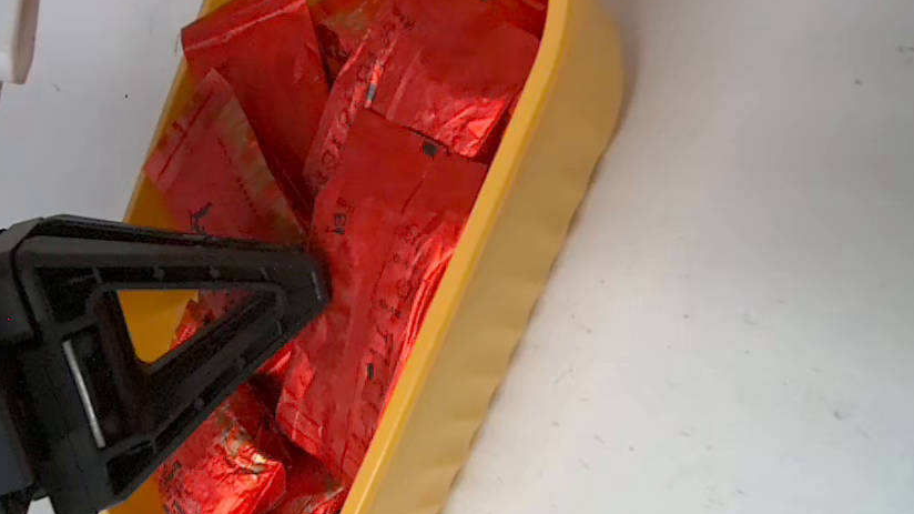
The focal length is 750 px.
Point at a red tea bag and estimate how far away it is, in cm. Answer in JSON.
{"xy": [397, 198], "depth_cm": 21.0}
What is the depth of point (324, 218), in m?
0.226
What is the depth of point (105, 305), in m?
0.193
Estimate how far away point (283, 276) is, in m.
0.219
